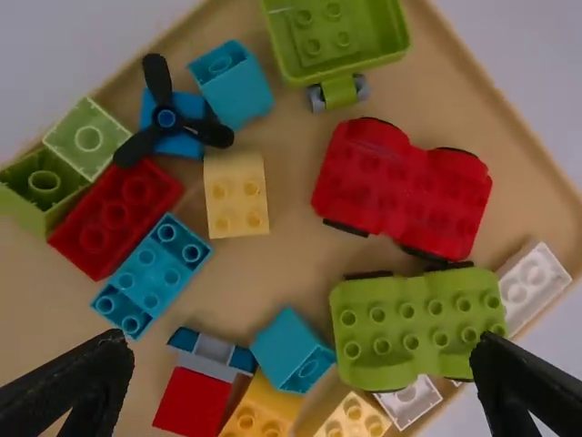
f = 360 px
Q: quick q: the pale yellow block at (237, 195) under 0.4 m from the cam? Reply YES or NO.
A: YES.
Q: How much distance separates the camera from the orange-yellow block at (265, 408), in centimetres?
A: Maybe 19.2 cm.
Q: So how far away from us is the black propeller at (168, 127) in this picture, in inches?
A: Roughly 7.0 in.
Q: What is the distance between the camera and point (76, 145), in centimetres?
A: It's about 18.1 cm away.
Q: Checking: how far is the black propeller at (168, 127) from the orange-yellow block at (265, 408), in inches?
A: ~6.2 in
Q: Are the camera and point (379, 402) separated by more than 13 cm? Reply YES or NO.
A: YES.
